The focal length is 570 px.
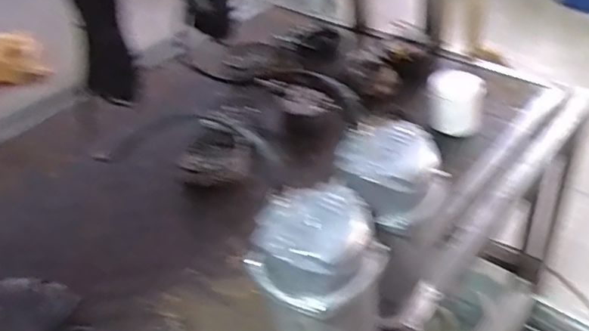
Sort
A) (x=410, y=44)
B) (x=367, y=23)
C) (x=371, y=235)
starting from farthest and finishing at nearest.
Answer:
(x=367, y=23)
(x=410, y=44)
(x=371, y=235)

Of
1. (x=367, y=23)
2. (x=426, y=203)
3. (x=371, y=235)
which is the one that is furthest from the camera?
(x=367, y=23)

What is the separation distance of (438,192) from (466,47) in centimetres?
88.5

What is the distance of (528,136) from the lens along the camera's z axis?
1173mm

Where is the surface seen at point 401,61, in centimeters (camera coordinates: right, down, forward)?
(25.6, -24.5, 133.3)

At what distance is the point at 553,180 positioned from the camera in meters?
1.468

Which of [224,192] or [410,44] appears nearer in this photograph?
[224,192]

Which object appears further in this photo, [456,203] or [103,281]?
[103,281]

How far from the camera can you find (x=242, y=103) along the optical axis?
141.7 centimetres

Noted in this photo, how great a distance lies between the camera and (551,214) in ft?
4.958

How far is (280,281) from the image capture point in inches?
23.79

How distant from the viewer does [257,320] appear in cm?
98.8

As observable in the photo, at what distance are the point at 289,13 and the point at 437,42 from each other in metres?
0.468

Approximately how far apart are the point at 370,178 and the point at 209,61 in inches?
20.35

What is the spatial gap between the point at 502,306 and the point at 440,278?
0.388ft

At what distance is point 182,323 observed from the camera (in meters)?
0.940

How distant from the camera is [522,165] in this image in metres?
1.140

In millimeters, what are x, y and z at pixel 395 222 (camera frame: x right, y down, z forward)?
(122, 69, 674)

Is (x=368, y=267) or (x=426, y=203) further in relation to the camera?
(x=426, y=203)

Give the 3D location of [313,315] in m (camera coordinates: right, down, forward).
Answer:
(0.022, 0.159, 0.603)

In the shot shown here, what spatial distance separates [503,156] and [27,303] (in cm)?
89.3

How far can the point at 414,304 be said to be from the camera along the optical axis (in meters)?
0.853

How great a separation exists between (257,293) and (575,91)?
83.6 centimetres
